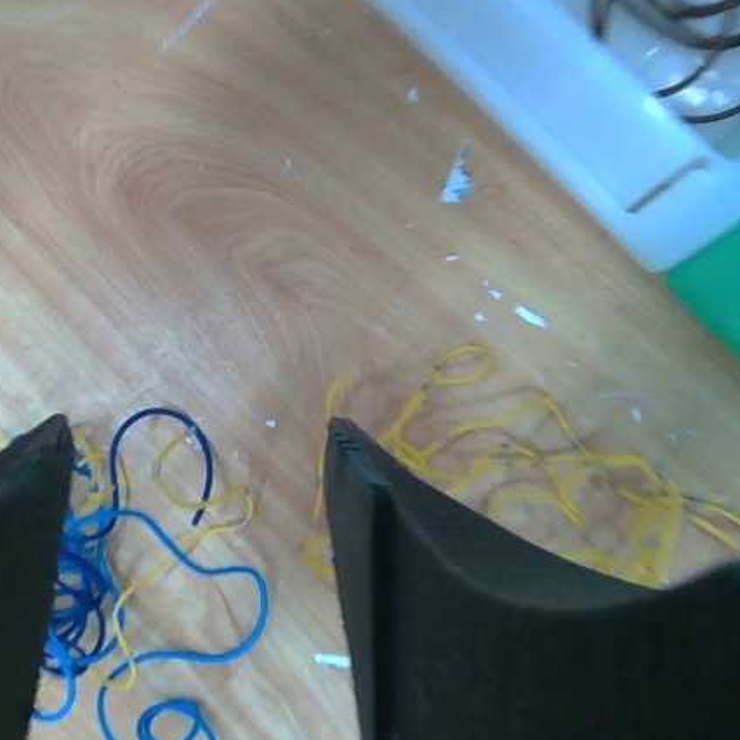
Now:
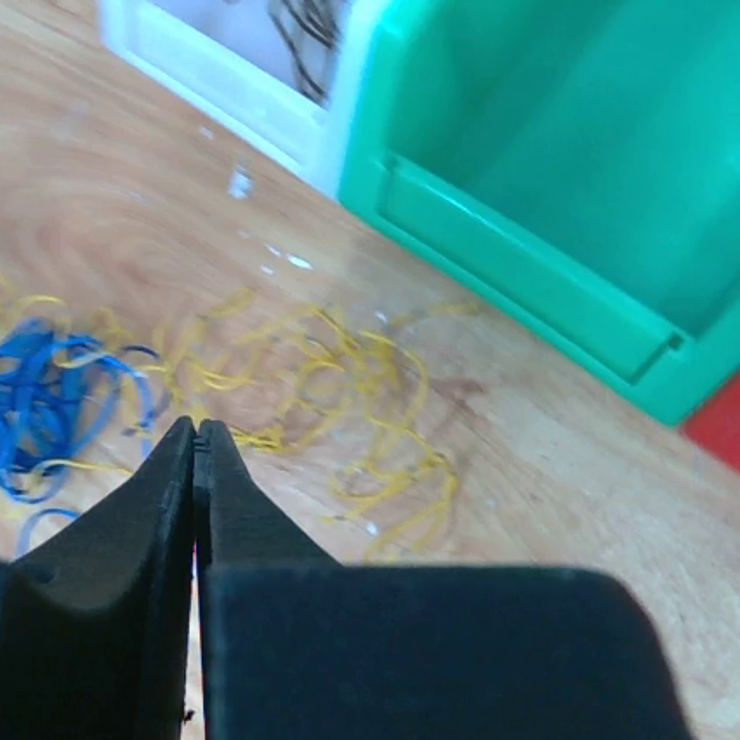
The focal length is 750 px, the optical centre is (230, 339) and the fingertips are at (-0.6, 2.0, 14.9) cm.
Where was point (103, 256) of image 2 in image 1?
[227, 242]
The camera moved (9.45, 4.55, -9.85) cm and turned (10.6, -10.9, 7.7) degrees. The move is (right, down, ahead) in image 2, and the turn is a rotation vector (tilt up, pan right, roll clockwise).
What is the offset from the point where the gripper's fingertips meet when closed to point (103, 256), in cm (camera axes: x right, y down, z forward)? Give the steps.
Same point in image 1: (227, 242)
Lens distortion: small
With the camera's turn undone = (227, 242) rotated by (-10.6, 10.9, -7.7) degrees = (367, 372)
Disparity in x = 367 - 103 = 264 px
Pixels from centre = 367 - 230 = 137 px
Depth = (focal length * move right - pixels from centre * move ahead) / disparity = (750 * 9.45 - 137 * (-9.85)) / 264 = (7087.5 - (-1349.45)) / 264 = 8436.95 / 264 = 32.0 cm
Right of the camera = (x - centre x) * depth / focal length = (103 - 230) * 32.0 / 750 = -5.4 cm
Down from the camera = (y - centre y) * depth / focal length = (256 - 339) * 32.0 / 750 = -3.5 cm
Offset = (right, down, depth) - fingertips = (-5.4, -3.5, 32.0) - (-0.6, 2.0, 14.9) = (-4.8, -5.5, 17.1) cm
Between the fingers? no
